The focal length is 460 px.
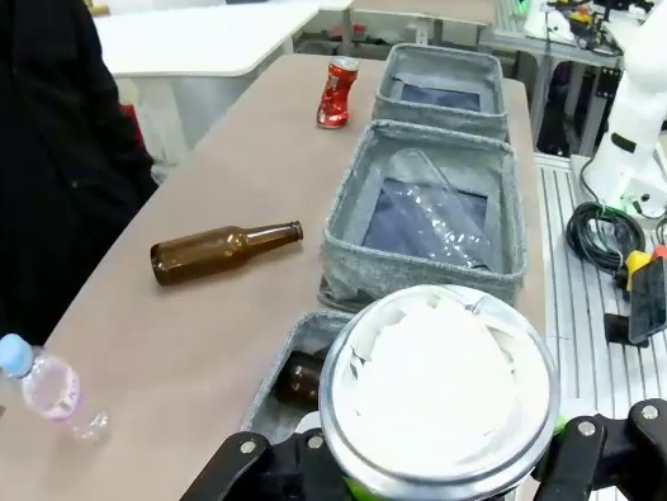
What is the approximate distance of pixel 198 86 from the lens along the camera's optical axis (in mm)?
2145

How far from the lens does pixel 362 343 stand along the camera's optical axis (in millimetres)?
100

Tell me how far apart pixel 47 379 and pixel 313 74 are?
86.0 cm

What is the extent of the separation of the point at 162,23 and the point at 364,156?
122.9 cm

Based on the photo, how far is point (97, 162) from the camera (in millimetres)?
667

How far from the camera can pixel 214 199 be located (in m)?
0.685

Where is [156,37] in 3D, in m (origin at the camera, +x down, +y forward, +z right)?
(-0.691, 1.311, -0.580)

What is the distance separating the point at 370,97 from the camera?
90.9 centimetres

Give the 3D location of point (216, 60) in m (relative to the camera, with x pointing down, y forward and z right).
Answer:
(-0.498, 1.112, -0.311)

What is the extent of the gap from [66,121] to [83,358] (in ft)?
1.133

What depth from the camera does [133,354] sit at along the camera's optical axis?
49.4 centimetres

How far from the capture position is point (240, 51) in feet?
3.776

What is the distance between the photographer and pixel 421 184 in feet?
2.202

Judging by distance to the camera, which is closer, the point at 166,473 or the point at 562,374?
the point at 166,473

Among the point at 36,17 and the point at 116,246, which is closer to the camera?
the point at 36,17

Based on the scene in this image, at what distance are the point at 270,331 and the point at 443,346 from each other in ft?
1.429

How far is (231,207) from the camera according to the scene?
67.1 cm

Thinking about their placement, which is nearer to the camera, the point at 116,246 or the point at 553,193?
the point at 116,246

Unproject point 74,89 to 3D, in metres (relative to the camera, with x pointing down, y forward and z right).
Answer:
(-0.244, 0.593, -0.396)

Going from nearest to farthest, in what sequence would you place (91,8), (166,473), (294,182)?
(166,473), (294,182), (91,8)

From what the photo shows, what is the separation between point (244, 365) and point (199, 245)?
162 millimetres

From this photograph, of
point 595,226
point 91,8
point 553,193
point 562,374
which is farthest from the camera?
point 91,8

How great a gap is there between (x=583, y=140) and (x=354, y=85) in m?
1.435
